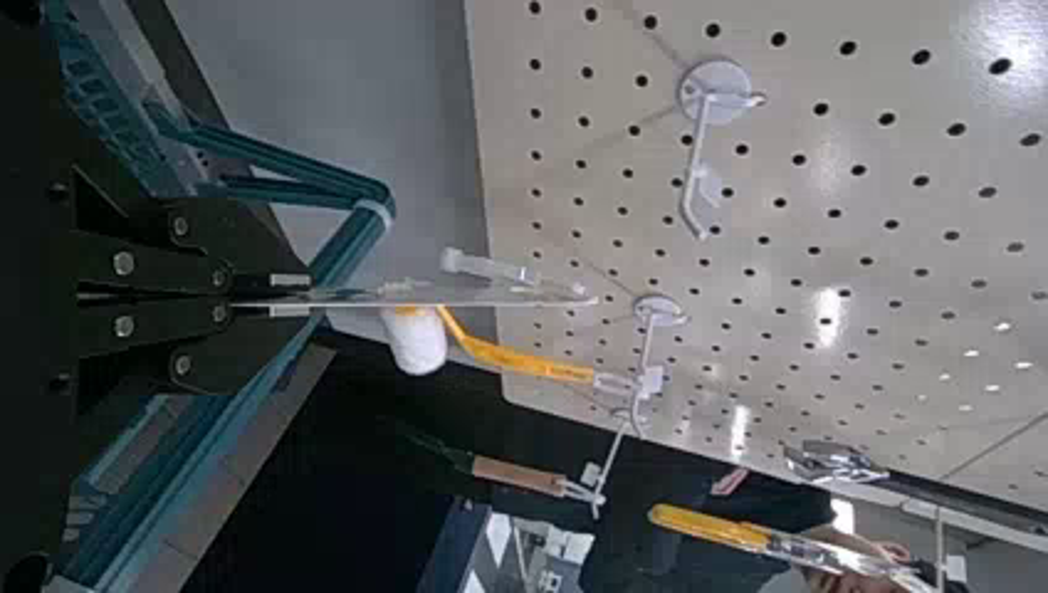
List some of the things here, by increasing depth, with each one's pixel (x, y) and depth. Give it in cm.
1. teal metal frame: [127, 532], 14.8 cm
2. white metal hook: [715, 92], 26.2 cm
3. white pegboard: [873, 277], 31.7 cm
4. yellow handled paint roller: [483, 352], 38.1 cm
5. white metal hook: [653, 310], 39.7 cm
6. wooden handled tool: [549, 483], 49.1 cm

